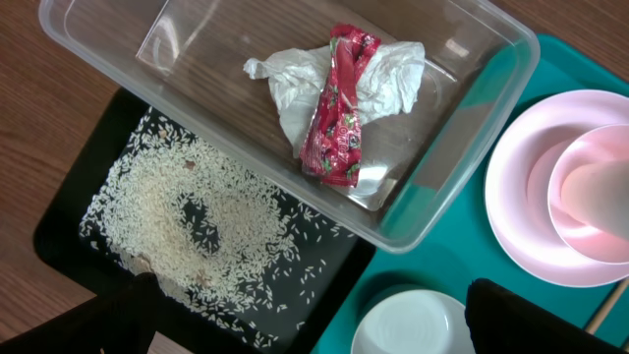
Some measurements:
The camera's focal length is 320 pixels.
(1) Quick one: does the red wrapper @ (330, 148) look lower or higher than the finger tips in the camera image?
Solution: Higher.
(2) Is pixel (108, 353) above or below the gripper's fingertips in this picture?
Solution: Below.
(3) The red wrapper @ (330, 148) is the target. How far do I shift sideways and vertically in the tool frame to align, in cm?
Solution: 1.3 cm to the right / 2.4 cm down.
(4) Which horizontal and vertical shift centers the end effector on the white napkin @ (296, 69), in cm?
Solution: 1.6 cm to the left / 3.7 cm up.
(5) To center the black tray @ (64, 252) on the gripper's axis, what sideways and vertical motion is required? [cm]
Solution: 24.9 cm to the left / 13.2 cm down.
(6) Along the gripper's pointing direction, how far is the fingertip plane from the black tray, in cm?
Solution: 17.7 cm.
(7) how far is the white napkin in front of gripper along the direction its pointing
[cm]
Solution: 20.2 cm.
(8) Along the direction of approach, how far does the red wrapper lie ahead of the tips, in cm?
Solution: 18.1 cm.
